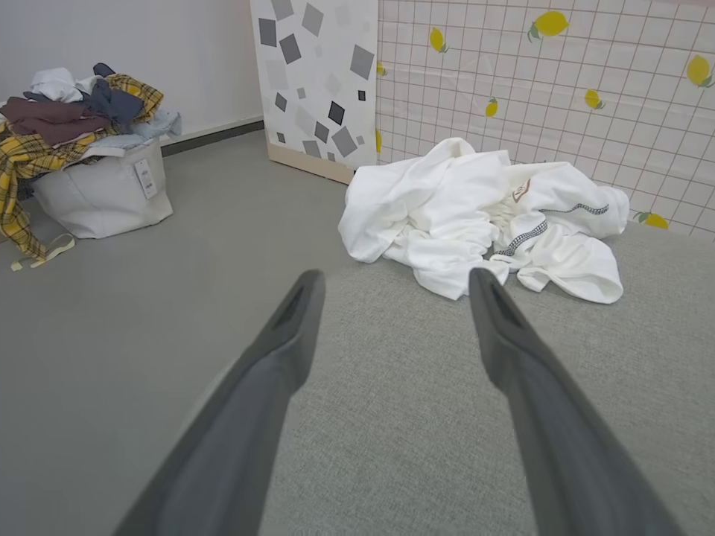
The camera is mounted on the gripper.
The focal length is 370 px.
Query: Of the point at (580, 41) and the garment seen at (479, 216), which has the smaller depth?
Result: garment seen at (479, 216)
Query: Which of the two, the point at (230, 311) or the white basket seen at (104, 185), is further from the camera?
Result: white basket seen at (104, 185)
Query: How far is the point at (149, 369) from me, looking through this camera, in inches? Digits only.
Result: 29.5
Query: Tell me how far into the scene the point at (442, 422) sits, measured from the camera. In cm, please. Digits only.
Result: 23.4
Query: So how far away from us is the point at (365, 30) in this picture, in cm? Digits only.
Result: 100.9
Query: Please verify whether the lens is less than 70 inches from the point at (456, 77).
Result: yep
